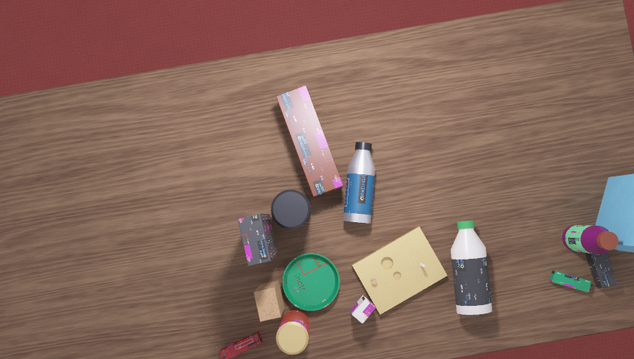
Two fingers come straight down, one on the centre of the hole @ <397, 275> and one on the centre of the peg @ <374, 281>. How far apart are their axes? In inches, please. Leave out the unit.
1.7
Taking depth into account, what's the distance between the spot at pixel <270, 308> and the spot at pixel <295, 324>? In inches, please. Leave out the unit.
2.0
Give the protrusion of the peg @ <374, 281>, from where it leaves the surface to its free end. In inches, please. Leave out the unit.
0.3
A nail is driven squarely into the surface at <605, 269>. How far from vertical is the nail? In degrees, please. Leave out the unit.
0
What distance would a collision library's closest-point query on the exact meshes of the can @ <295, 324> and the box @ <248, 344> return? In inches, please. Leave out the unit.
1.5
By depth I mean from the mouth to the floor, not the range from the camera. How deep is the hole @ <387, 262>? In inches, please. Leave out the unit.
0.4
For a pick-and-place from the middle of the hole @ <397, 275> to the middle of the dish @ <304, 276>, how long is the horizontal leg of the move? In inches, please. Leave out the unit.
6.2
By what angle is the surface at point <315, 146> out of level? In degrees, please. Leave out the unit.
0
